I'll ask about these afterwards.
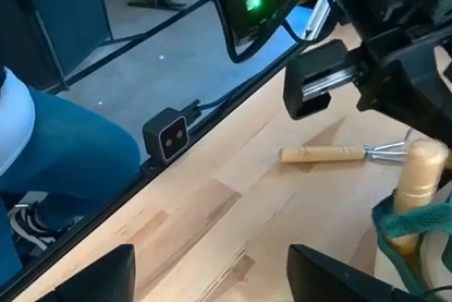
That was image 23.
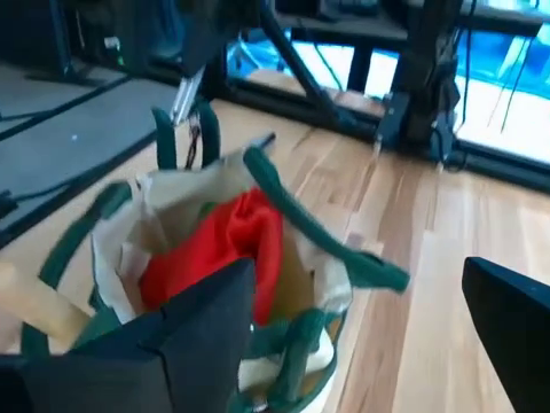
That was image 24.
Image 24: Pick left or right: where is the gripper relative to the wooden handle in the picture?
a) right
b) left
a
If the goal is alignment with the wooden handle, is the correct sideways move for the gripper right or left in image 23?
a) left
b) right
b
